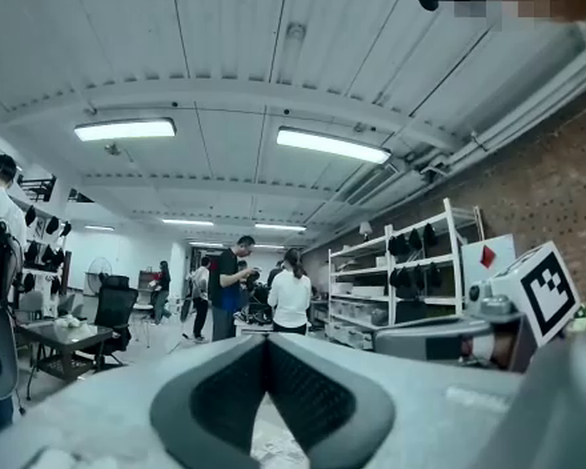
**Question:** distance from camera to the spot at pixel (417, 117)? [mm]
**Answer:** 1849 mm

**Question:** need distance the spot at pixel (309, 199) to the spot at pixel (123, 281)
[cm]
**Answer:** 300.5 cm

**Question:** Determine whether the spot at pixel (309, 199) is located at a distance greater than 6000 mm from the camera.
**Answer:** No

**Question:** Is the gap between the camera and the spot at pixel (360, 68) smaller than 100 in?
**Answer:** Yes

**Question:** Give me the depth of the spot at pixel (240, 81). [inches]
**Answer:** 55.5 in

